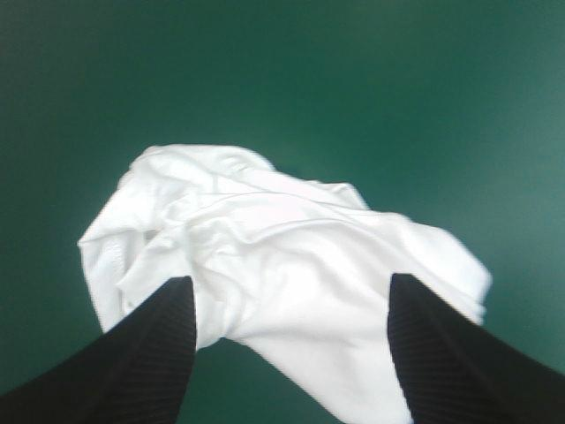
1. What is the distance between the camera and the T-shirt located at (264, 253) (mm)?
300 mm
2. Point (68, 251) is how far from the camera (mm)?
403 mm
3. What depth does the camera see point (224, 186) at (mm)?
318 mm
